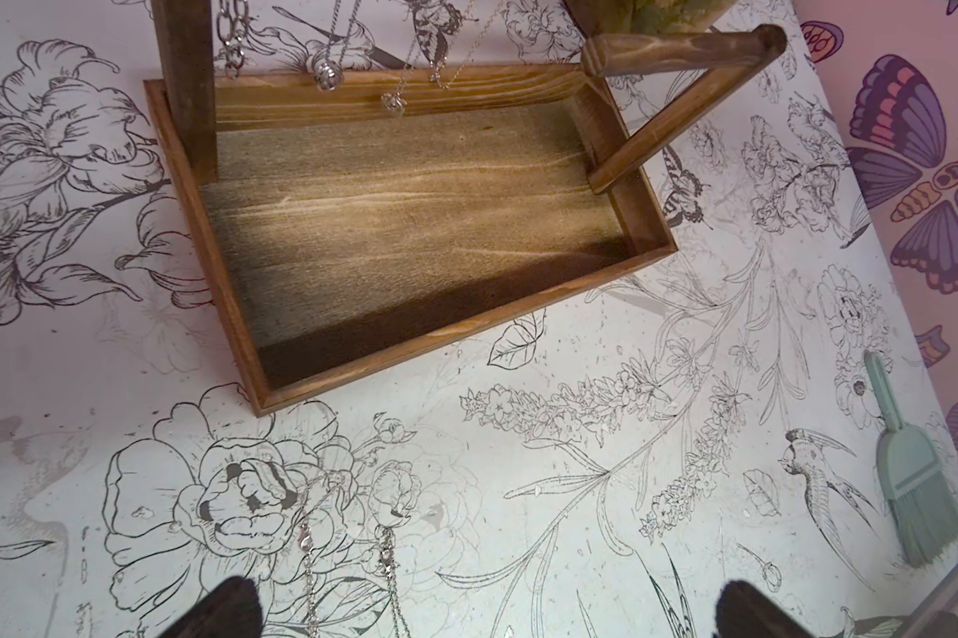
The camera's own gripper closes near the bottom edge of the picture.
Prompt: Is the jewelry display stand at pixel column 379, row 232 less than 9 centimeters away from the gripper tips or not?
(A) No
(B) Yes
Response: A

